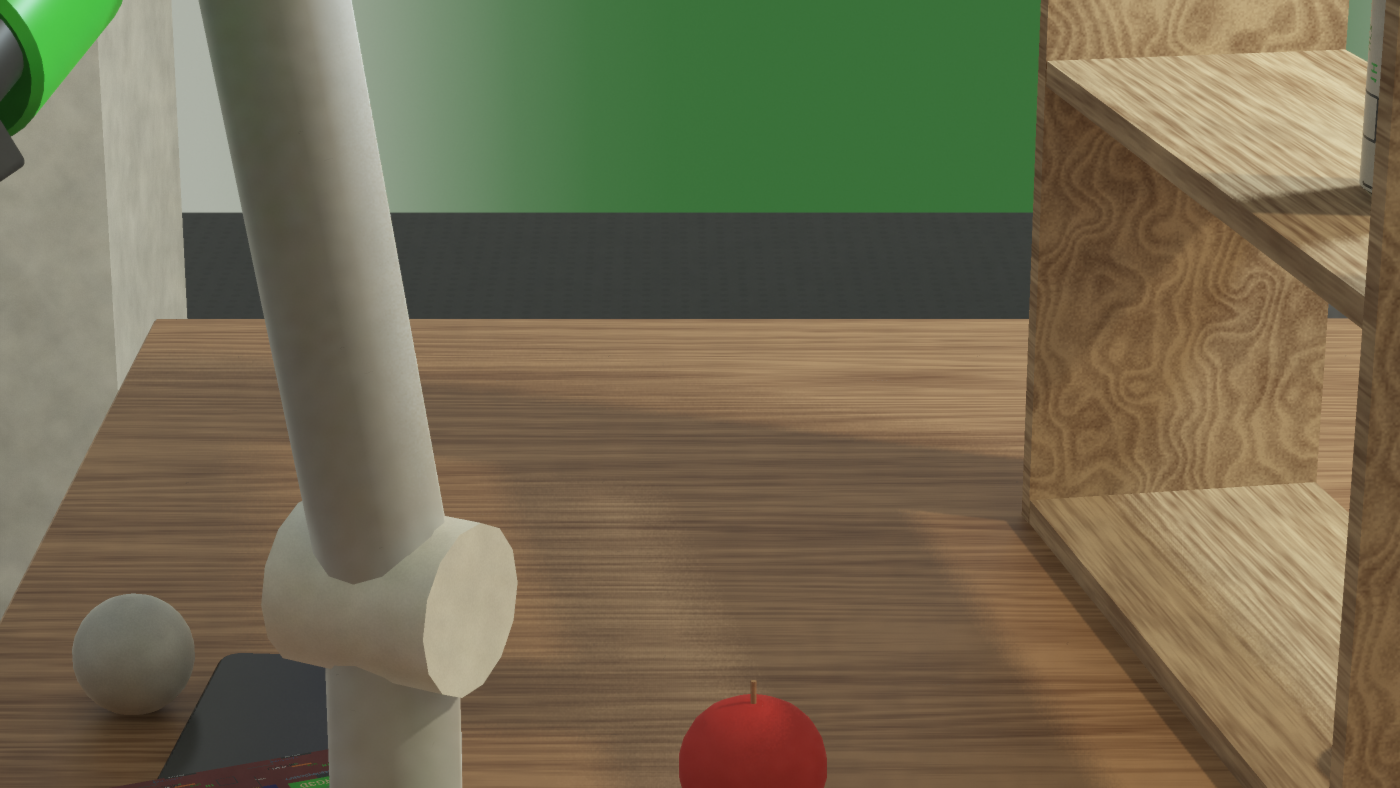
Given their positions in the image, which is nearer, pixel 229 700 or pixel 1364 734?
pixel 1364 734

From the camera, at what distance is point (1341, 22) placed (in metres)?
1.681

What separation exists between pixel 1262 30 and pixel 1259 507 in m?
0.258

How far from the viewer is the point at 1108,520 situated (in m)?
1.704

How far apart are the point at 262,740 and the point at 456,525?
0.282 meters

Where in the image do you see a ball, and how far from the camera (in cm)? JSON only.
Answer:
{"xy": [133, 654], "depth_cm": 146.1}

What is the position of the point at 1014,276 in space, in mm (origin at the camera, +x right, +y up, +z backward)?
(551, 206, -5571)

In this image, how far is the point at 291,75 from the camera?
1091 millimetres

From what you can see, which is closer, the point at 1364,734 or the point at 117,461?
the point at 1364,734

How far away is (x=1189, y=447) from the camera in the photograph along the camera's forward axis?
5.714 ft

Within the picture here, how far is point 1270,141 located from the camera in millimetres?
1492

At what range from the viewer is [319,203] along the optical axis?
1.117m

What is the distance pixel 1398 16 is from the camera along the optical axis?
1.201 m

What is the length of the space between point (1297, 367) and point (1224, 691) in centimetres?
30.4

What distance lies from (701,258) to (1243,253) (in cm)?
397.6

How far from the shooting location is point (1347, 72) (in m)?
1.633

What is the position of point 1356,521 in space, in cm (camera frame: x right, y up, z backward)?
(26.2, -5.1, -127.1)
